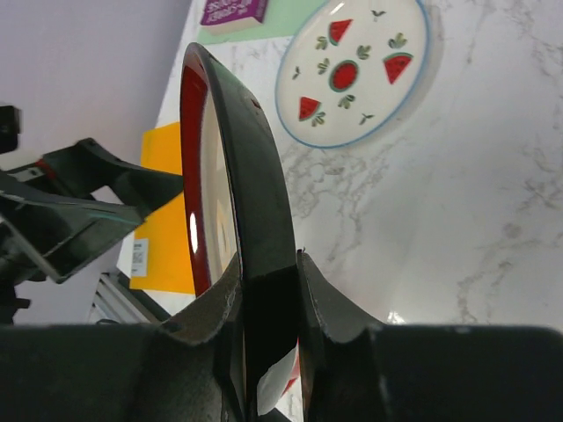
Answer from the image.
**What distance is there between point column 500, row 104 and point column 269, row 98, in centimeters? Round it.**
Straight line: 31 centimeters.

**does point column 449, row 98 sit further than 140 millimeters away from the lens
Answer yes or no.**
Yes.

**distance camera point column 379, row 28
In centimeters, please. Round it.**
Around 40 centimeters.

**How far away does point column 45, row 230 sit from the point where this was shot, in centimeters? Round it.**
Point column 45, row 230 sits about 26 centimeters away.

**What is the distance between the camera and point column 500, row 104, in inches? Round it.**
About 12 inches.

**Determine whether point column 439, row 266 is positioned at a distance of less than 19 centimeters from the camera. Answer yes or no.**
No.

